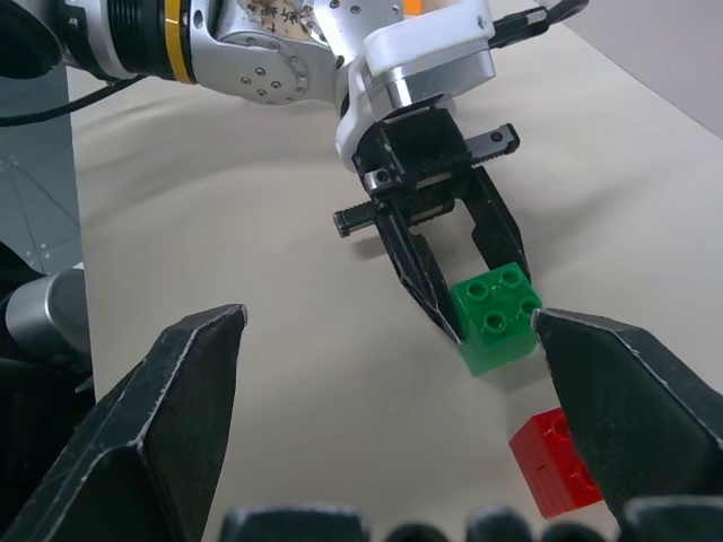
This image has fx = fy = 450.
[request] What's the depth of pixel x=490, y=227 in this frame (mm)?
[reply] 206 mm
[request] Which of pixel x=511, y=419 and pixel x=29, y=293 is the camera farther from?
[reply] pixel x=29, y=293
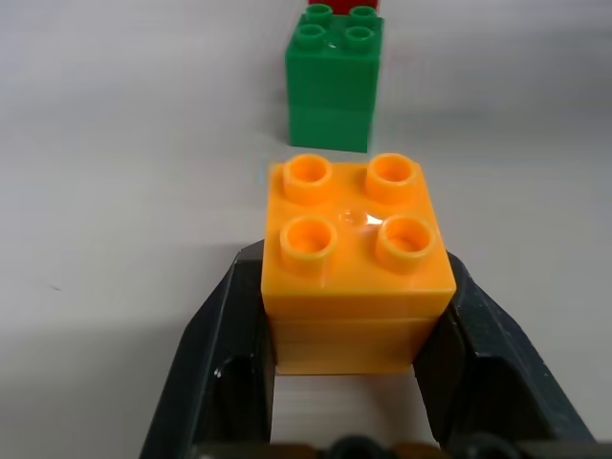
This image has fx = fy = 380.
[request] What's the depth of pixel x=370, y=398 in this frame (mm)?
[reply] 78 mm
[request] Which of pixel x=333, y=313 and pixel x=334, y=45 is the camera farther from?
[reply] pixel x=334, y=45
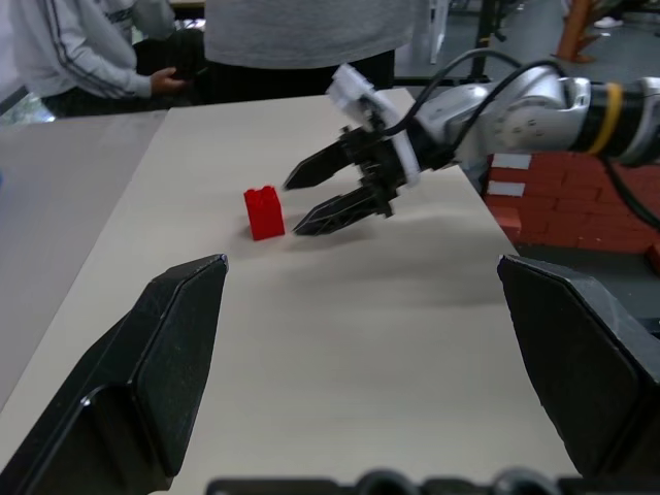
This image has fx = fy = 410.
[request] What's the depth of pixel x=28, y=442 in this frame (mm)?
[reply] 54 mm
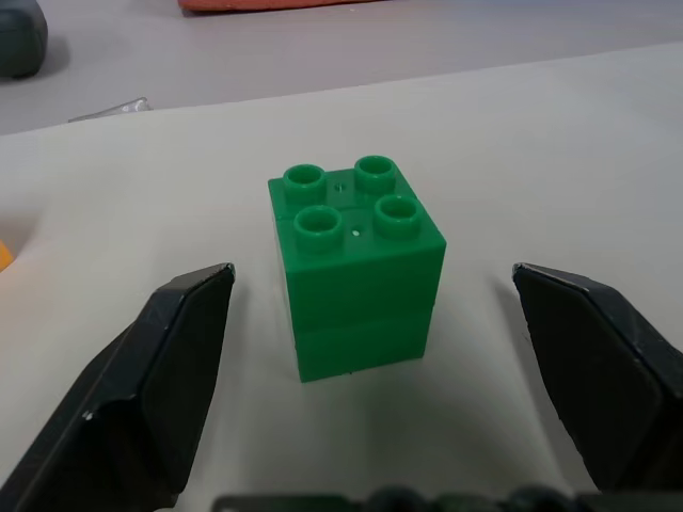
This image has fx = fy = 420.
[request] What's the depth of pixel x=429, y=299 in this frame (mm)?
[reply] 91 mm
